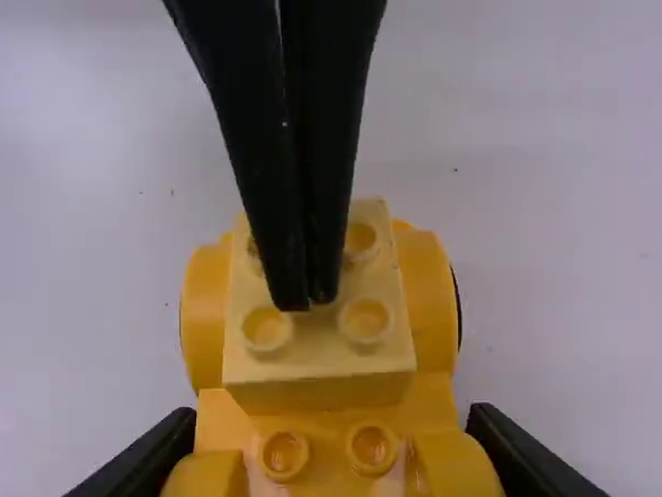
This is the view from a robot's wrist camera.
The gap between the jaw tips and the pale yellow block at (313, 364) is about 2.9 centimeters.
